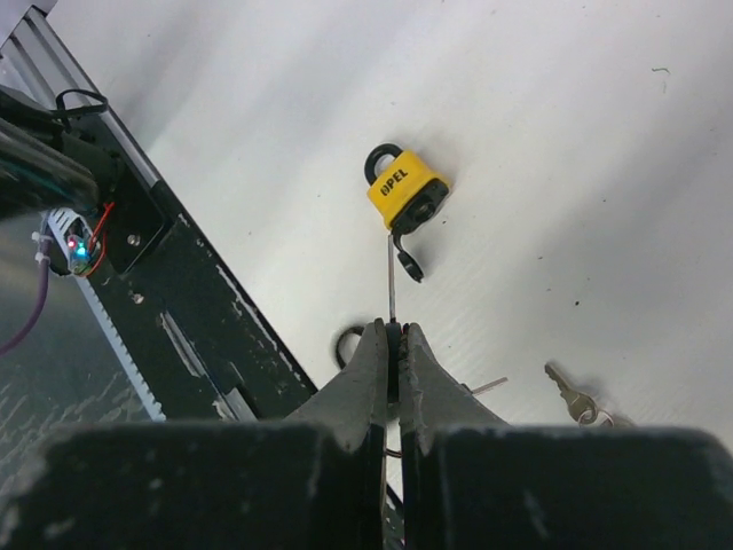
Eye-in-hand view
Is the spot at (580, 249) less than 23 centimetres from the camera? No
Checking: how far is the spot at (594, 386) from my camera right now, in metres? 0.277 metres or so.
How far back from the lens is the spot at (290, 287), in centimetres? Looks like 38.5 centimetres.
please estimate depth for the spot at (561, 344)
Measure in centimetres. Its depth is about 28.9 centimetres.
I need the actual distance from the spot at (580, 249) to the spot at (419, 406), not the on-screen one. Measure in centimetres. About 24.6 centimetres, straight-line.
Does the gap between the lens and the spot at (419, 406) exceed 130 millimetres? No
